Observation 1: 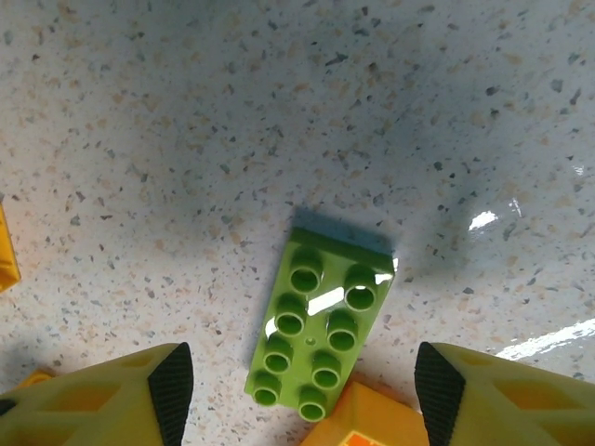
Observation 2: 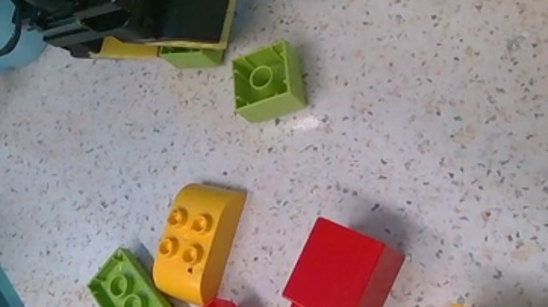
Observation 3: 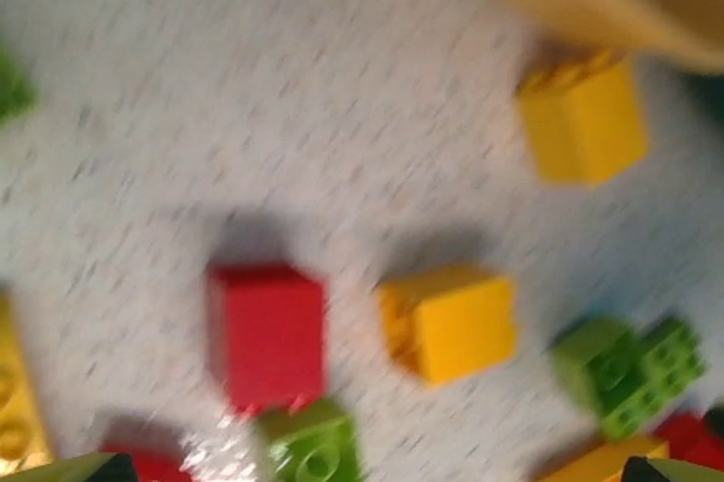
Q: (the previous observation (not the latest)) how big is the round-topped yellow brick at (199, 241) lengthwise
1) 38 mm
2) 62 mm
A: 2)
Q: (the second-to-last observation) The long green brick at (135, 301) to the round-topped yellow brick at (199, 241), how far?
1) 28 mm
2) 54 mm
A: 2)
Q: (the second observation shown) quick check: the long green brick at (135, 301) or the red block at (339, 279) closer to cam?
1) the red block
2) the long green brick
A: 1)
